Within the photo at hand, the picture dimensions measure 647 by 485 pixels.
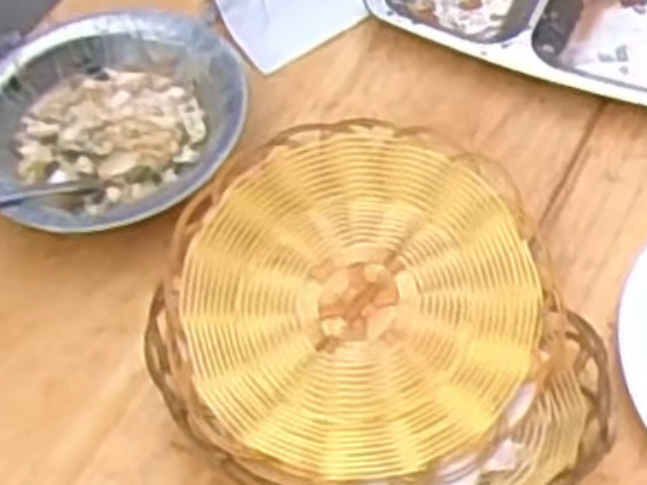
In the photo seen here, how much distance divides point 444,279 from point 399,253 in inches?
1.13

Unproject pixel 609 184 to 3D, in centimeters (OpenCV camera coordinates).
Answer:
(17.8, -3.6, 71.7)

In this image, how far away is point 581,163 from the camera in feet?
2.38

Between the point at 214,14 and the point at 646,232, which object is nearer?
the point at 646,232

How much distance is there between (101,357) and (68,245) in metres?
0.09

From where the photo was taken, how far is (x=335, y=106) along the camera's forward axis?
791 mm

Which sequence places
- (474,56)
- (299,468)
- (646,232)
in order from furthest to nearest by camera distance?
1. (474,56)
2. (646,232)
3. (299,468)

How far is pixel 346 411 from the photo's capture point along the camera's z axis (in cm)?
61.6

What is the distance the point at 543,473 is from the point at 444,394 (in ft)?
0.22

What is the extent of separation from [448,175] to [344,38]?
198mm

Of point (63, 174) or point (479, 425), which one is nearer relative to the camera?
point (479, 425)

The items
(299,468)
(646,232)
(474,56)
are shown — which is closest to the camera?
(299,468)

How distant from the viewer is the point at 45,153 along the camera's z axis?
772 mm

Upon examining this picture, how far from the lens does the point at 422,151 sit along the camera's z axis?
0.66 meters

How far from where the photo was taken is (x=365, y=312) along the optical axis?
630mm

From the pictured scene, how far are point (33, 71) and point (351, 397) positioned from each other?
0.34 metres

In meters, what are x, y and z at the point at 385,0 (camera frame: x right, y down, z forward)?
(0.044, -0.170, 0.812)

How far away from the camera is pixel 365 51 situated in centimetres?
80.4

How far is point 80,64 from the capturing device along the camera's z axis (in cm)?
81.0

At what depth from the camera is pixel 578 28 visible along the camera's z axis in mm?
790

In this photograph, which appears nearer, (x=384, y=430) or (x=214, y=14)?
(x=384, y=430)

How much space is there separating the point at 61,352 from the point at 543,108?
1.114 ft

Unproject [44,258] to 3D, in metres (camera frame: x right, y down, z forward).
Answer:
(-0.173, 0.010, 0.744)
